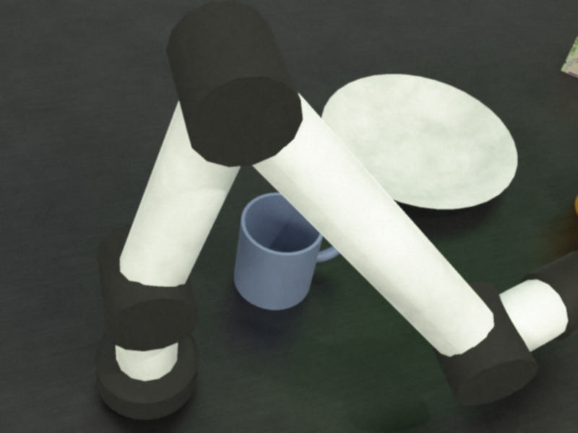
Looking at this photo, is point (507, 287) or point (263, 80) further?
point (507, 287)

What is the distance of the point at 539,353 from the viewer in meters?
0.682

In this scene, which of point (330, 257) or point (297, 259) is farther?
point (330, 257)

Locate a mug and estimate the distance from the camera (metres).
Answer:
[272,268], 0.631 metres

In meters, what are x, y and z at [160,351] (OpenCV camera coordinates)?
(-0.095, 0.100, 0.547)

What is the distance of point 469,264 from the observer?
745mm

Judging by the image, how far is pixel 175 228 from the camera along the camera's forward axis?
1.476 ft

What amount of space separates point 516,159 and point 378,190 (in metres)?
0.427

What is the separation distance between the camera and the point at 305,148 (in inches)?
16.16

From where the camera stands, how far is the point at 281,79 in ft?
1.223

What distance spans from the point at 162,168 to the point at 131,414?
23.9 centimetres

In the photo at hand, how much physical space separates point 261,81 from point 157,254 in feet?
0.495

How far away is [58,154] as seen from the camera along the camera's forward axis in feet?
2.530

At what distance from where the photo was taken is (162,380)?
574mm

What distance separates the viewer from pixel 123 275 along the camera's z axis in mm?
494

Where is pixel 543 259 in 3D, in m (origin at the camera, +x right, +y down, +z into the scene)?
(0.262, 0.044, 0.763)

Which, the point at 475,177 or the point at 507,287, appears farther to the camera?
the point at 475,177

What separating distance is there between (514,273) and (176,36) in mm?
473
